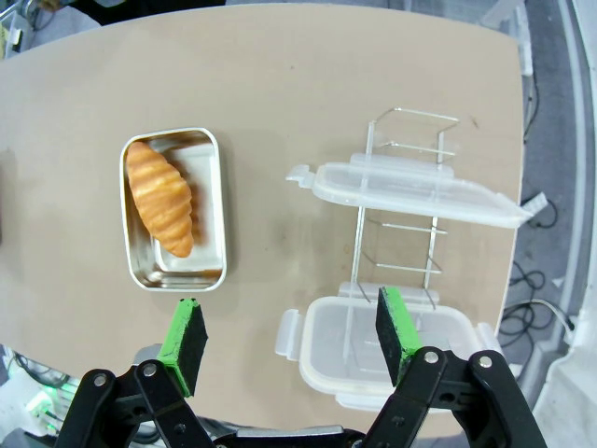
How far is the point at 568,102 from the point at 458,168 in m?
1.431

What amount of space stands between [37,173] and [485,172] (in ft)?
2.283

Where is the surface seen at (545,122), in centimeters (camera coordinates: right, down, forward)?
(110.4, -48.9, 120.7)

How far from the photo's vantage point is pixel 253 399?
42.9 cm

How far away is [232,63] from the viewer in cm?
40.7

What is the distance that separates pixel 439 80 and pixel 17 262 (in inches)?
29.92

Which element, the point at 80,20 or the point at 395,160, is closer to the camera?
the point at 395,160

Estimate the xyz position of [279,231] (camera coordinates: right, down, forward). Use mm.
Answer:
(-28, 1, 413)

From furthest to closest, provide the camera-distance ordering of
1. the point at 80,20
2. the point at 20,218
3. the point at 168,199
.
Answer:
the point at 80,20
the point at 20,218
the point at 168,199

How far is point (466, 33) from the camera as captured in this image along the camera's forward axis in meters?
0.376

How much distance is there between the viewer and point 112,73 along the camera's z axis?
1.397 feet

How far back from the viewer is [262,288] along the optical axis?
419 mm

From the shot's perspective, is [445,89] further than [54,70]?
No

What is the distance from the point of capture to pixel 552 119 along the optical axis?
1.199m

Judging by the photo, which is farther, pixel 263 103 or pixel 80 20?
pixel 80 20

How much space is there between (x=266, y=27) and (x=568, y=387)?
1.743 metres

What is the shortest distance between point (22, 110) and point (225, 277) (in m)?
0.517

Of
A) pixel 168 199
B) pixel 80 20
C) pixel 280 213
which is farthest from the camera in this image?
pixel 80 20

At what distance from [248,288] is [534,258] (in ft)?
4.605

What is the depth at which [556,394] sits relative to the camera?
3.757ft

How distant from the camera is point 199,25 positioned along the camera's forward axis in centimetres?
40.7

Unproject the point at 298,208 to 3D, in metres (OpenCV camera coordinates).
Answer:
(-0.005, -0.026, 0.410)

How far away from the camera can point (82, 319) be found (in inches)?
18.01
